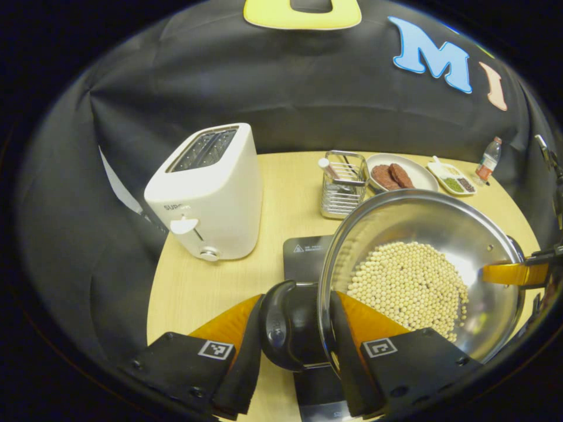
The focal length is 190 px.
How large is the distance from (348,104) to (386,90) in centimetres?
6.3

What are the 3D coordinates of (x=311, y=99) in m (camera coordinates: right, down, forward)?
(0.034, -0.160, 0.194)

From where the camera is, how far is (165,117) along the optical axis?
20.1 centimetres

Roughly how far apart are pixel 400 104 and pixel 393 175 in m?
0.130

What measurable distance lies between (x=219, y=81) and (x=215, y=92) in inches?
0.77

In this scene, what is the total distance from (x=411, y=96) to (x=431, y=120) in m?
0.065

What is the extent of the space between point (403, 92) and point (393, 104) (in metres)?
0.029

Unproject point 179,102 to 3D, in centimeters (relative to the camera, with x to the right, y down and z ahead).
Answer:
(-14.4, -16.9, 18.7)

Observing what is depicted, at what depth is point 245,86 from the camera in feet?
0.589

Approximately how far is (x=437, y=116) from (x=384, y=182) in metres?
0.194

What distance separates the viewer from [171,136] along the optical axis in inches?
8.98

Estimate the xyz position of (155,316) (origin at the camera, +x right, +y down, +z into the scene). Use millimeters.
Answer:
(-110, 101, 107)

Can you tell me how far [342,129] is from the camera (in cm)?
22.8

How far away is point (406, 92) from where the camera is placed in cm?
16.6

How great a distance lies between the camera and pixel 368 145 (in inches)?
9.68

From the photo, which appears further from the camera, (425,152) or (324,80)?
(425,152)

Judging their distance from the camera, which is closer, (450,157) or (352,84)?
(352,84)

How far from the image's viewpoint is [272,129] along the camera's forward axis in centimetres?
23.1

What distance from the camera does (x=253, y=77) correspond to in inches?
6.67

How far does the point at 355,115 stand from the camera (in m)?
0.210

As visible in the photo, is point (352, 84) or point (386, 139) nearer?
point (352, 84)
